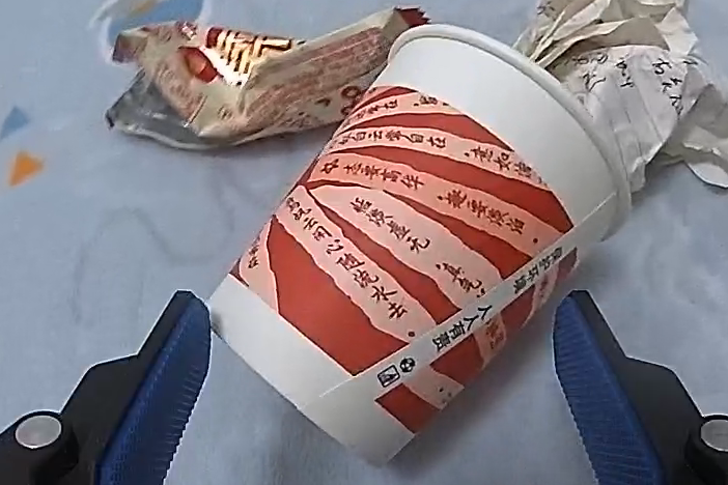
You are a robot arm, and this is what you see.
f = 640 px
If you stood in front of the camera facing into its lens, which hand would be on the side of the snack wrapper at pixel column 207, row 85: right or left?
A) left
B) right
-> B
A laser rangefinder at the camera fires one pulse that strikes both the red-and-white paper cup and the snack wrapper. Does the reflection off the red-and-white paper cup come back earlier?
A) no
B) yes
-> B
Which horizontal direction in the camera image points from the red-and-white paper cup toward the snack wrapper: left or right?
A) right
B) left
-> B
